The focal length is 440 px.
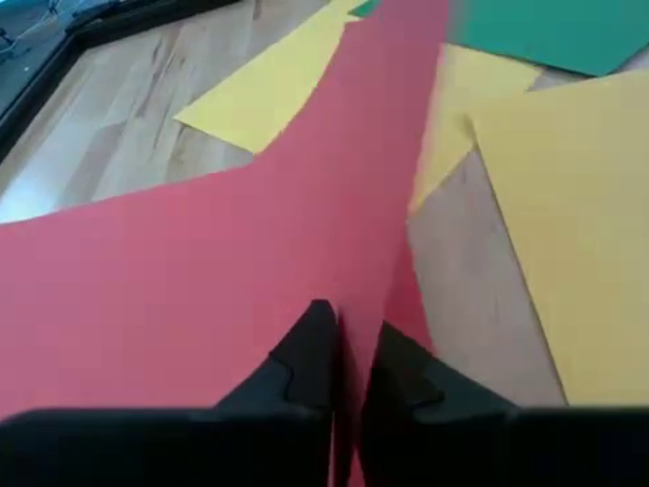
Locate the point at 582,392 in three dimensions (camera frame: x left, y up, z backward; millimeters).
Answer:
(-87, -51, -152)

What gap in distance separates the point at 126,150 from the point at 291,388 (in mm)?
333

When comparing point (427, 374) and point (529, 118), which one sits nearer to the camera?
point (427, 374)

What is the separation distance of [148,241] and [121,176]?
90mm

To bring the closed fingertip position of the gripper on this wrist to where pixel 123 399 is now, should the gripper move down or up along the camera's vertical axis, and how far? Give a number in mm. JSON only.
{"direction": "down", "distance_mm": 50}

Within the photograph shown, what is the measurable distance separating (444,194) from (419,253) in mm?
40

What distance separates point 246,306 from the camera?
20.9 cm

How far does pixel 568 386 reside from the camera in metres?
0.154

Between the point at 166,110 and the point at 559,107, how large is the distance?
0.969 feet

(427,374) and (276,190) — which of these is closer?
(427,374)

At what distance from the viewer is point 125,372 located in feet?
0.656

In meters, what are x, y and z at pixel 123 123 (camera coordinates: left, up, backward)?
(0.176, 0.105, -0.374)

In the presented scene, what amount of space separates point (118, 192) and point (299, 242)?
158 millimetres

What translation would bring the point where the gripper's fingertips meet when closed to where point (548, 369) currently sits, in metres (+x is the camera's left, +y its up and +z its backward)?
(-0.076, -0.025, -0.050)

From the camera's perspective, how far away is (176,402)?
0.183 metres

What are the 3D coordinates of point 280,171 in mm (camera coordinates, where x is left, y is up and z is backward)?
(28, 45, -272)

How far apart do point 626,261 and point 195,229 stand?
0.694 ft

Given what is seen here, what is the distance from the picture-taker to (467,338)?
0.175 metres

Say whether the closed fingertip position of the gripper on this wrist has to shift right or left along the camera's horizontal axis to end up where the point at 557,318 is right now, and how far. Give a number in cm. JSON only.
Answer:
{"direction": "right", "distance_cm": 8.5}

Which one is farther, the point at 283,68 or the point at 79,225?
the point at 283,68

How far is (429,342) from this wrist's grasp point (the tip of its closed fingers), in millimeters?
80

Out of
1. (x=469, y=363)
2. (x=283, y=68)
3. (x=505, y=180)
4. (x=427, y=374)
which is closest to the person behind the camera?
(x=427, y=374)

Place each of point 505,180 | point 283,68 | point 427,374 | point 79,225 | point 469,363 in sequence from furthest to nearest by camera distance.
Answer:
point 283,68 > point 79,225 > point 505,180 > point 469,363 > point 427,374

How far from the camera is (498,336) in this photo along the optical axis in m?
0.173

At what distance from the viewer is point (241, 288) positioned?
8.57 inches

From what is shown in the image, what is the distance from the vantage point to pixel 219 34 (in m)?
0.460

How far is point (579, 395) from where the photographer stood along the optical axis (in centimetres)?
15.2
